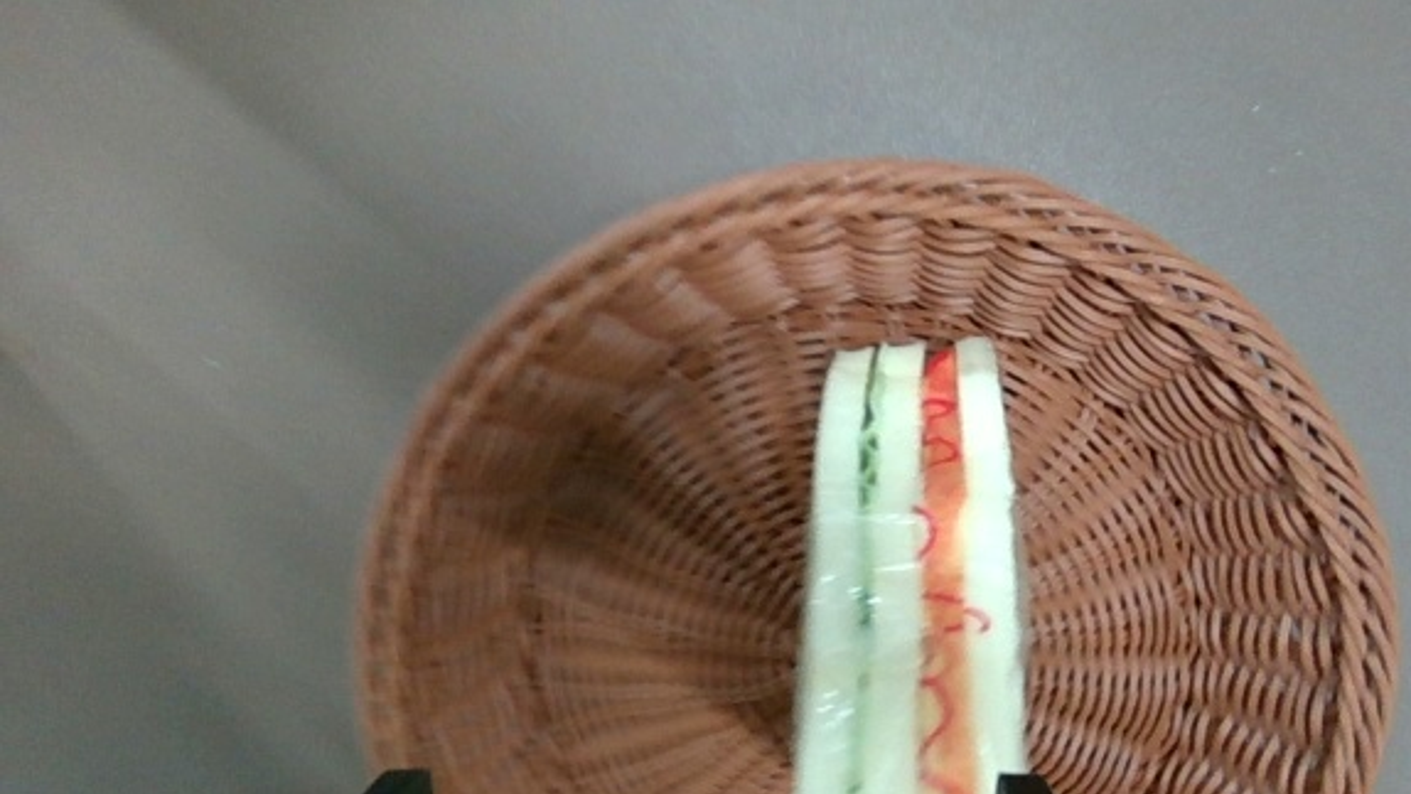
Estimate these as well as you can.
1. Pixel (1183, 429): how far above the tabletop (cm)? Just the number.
2.8
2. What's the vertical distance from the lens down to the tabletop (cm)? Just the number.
30.6
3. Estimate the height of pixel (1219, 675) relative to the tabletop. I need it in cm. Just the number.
1.9
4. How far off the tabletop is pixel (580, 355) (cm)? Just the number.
3.9
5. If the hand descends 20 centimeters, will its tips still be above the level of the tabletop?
No.
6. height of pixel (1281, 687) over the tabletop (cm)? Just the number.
3.7
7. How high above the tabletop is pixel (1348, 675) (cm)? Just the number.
5.7
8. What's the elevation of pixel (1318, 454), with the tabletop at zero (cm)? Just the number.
5.5
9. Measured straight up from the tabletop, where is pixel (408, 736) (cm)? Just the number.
4.9
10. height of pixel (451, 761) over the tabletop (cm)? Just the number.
4.0
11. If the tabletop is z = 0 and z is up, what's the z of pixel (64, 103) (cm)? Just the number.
0.0
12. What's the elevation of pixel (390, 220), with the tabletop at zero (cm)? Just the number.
0.0
